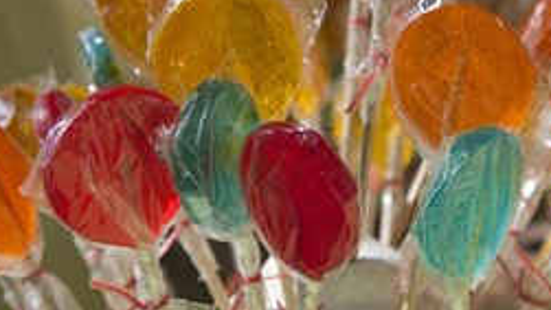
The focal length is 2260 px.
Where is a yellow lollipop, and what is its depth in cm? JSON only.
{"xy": [229, 42], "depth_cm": 71.7}
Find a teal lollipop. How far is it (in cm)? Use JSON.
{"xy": [222, 185], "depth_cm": 67.3}
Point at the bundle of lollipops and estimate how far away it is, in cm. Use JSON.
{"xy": [365, 144], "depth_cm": 76.0}
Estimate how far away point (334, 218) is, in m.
0.664
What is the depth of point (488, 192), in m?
0.670
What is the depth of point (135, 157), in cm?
69.0
